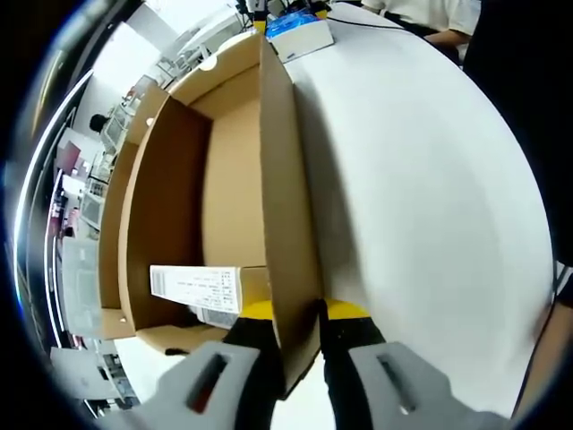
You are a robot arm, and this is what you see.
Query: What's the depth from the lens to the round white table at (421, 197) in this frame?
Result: ~134 mm
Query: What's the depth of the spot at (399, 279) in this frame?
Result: ~128 mm
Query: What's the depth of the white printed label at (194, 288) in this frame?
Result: ~112 mm
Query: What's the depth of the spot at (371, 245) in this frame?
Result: ~142 mm
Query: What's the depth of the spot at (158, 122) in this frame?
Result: ~167 mm
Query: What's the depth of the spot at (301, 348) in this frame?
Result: ~80 mm
